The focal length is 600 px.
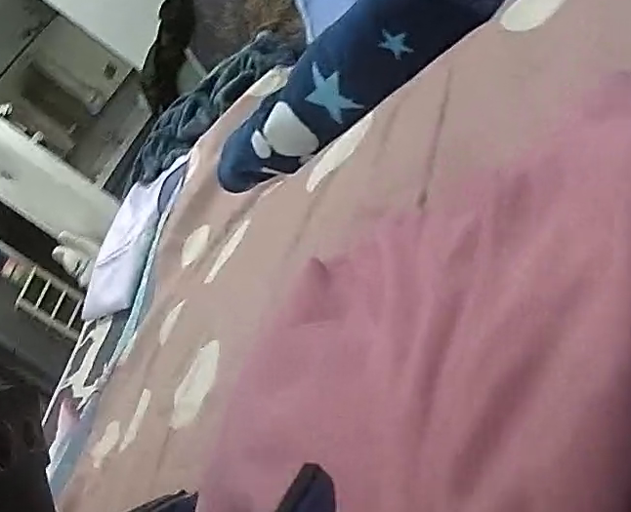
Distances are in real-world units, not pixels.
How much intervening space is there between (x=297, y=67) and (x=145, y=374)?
414 mm

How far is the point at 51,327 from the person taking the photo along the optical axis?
409.9 cm

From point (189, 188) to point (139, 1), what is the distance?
116.6 centimetres

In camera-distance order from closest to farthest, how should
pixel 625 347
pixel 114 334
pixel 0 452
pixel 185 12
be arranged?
pixel 625 347, pixel 0 452, pixel 114 334, pixel 185 12

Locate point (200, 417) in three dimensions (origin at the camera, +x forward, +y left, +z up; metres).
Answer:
(0.357, 0.074, -0.096)

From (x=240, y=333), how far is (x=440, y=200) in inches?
7.43

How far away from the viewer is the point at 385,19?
0.418 metres

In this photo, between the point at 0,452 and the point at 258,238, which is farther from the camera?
the point at 258,238

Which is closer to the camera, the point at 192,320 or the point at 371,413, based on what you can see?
the point at 371,413

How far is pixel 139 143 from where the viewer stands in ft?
11.327

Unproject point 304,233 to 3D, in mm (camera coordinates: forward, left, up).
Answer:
(366, 7, 14)

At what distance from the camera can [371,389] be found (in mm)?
167

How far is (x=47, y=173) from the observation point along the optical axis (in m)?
3.097

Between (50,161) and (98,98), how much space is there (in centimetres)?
110.1

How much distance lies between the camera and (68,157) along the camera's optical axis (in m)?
3.803

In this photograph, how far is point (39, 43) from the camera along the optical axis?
3775mm

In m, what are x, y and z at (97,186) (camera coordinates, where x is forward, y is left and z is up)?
(3.244, 1.262, 0.404)

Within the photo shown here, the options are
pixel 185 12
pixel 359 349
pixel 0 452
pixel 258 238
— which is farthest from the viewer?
pixel 185 12

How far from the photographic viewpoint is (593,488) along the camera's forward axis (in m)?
0.078

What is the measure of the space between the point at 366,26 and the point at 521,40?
0.211 metres

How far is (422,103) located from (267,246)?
0.162 meters

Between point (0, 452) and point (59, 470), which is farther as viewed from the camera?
point (59, 470)

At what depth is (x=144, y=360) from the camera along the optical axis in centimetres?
75.8
